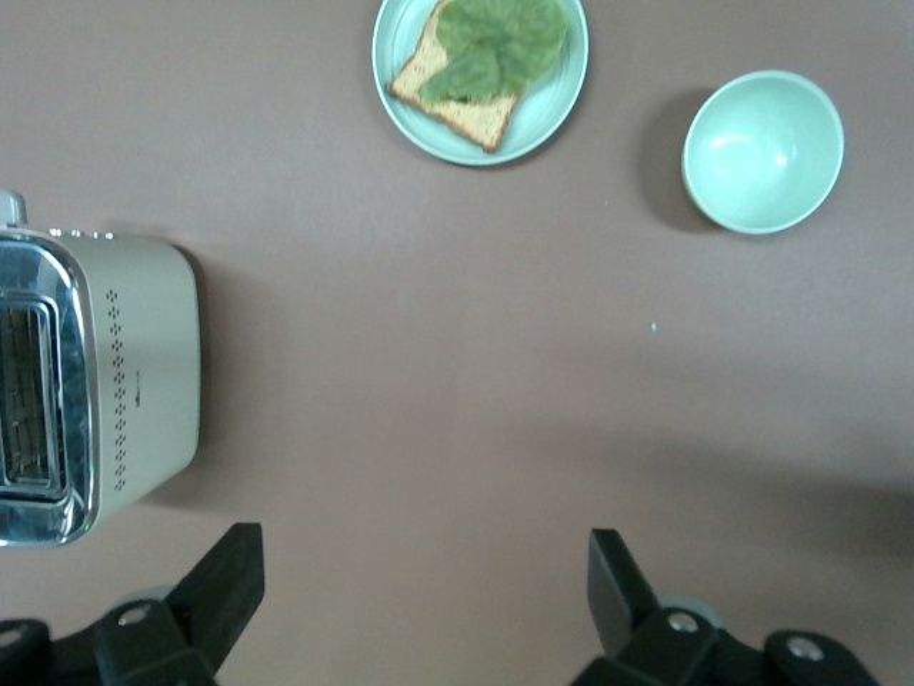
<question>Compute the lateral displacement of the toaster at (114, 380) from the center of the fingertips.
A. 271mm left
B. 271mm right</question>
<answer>A</answer>
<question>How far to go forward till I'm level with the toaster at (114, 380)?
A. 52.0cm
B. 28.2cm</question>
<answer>B</answer>
